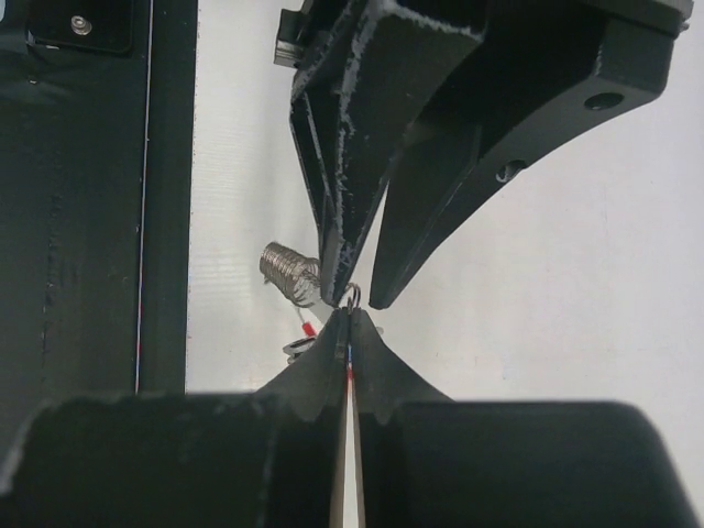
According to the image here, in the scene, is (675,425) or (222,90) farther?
(675,425)

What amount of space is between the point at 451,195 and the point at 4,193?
1.099ft

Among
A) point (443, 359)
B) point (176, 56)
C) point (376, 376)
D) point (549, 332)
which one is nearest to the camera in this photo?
point (376, 376)

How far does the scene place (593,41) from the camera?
3.50 inches

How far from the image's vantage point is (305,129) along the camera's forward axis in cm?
16.2

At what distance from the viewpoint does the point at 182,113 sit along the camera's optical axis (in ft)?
1.168

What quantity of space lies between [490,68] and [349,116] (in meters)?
0.043

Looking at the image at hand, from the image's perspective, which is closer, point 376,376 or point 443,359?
point 376,376

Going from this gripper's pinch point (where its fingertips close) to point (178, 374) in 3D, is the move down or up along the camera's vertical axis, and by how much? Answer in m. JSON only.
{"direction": "down", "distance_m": 0.066}

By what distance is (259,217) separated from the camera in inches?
14.50

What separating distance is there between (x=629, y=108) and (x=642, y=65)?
1.1 centimetres

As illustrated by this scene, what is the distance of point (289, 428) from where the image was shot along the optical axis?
0.039 metres

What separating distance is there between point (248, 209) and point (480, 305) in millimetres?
240

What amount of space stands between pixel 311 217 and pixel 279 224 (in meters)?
0.029

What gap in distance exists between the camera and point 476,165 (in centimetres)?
12.5

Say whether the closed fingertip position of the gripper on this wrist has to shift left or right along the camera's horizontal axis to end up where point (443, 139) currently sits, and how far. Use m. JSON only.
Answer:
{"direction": "right", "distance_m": 0.030}

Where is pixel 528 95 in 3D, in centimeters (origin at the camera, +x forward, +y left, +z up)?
(10.5, -4.3, 4.3)

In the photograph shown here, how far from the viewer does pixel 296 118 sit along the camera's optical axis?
162 millimetres

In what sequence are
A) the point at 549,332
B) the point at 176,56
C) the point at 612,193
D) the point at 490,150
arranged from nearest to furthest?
the point at 490,150 → the point at 176,56 → the point at 549,332 → the point at 612,193

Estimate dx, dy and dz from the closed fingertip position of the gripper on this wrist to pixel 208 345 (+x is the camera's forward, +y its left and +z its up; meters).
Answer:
(0.199, 0.116, -0.044)

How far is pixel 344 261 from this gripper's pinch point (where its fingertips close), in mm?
21

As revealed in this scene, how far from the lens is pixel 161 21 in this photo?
0.357 m

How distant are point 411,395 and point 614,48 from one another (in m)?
0.082

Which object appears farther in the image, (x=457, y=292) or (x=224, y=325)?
(x=457, y=292)

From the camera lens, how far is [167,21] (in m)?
0.359

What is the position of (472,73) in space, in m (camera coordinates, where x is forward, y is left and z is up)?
(0.123, -0.034, 0.056)

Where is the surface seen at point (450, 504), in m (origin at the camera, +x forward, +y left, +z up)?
(0.029, -0.007, -0.016)
